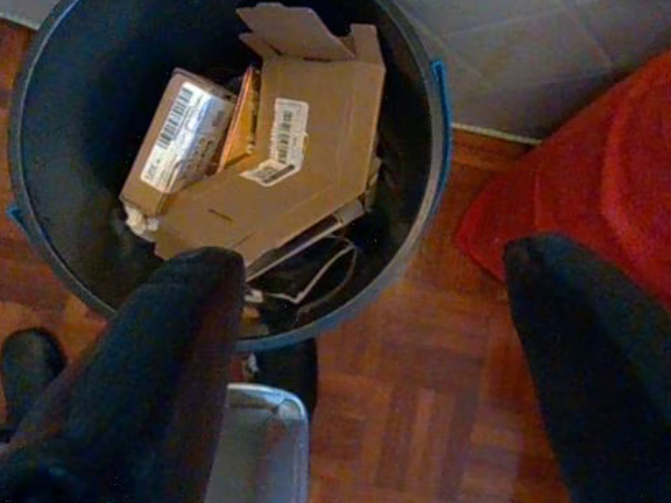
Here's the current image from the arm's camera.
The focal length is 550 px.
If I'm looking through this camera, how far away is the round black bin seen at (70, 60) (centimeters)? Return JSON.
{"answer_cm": 41.0}
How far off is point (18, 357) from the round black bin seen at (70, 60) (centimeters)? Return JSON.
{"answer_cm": 39.0}
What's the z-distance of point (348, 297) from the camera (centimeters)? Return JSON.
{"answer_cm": 38.0}
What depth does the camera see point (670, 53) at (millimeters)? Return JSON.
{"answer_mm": 301}
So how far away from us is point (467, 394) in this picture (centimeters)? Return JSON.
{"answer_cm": 66.3}
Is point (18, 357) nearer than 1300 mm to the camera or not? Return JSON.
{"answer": true}
